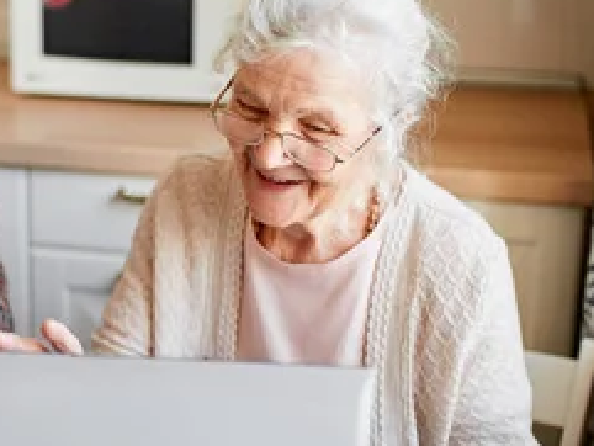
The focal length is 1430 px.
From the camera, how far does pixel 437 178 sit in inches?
88.1

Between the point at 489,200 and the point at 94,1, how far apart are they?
2.62ft

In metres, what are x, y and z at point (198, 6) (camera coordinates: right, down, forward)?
(-0.17, -0.38, 2.49)

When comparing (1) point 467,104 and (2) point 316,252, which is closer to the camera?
(2) point 316,252

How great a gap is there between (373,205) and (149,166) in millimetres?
769

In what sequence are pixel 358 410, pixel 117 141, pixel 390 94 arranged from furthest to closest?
pixel 117 141
pixel 390 94
pixel 358 410

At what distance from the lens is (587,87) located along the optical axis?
2.76 m

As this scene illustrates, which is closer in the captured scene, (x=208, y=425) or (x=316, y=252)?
(x=208, y=425)

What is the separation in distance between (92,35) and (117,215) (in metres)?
0.38

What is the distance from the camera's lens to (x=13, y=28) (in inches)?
101

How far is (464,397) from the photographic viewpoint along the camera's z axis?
5.07ft

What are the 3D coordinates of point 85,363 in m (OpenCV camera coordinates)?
(-0.15, 0.10, 0.98)

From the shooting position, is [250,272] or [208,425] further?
[250,272]

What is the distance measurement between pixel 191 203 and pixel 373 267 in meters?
0.23

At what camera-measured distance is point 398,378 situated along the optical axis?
61.8 inches

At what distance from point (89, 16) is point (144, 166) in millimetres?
376

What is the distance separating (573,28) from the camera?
2734 mm

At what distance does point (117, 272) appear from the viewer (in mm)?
2399

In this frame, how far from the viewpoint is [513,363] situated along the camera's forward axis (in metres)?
1.57

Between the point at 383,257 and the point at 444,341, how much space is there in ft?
0.38

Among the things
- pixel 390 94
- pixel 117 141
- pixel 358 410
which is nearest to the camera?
pixel 358 410

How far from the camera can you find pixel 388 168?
1.59 meters

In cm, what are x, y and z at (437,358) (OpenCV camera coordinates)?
(15, 14, 154)
